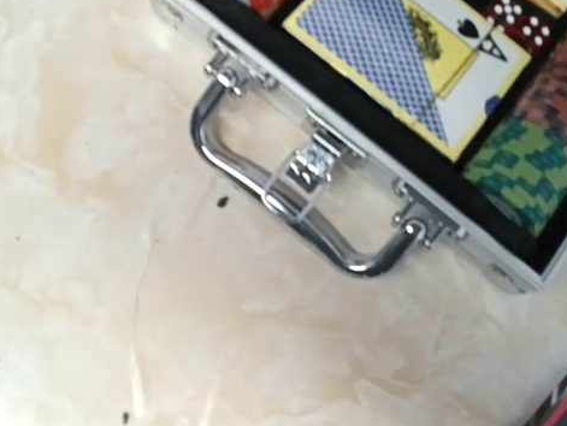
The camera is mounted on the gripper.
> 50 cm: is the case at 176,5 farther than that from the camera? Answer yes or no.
No.
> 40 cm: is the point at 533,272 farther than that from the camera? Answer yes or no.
No.
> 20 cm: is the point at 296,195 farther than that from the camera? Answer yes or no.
Yes.
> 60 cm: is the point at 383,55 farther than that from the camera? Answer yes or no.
No.
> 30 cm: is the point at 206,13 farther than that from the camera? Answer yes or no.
No.
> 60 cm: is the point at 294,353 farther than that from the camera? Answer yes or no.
No.
